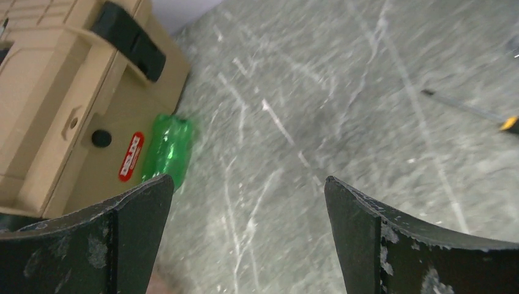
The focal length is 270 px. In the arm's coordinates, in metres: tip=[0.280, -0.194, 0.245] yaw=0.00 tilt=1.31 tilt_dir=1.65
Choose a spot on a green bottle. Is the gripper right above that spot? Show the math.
Green bottle: at (168, 155)
Going straight down, the gripper lands at: (301, 228)
Error right in the image ≈ -0.192 m
Error up in the image ≈ 0.105 m
Image right, in the arm's axes = (cos(yaw), sin(yaw)) = (cos(0.00), sin(0.00)) = (1.000, 0.000)
Image up, in the arm's axes = (-sin(yaw), cos(yaw)) = (0.000, 1.000)
Move = error right × image right + error up × image up = -0.192 × (1.000, 0.000) + 0.105 × (0.000, 1.000) = (-0.192, 0.105) m
New position = tip + move = (0.280, -0.194) + (-0.192, 0.105) = (0.088, -0.089) m
Distance to move = √((-0.192)² + 0.105²) = 0.219 m
Lined up (within 0.02 m)? 0.219 ≥ 0.02, so no
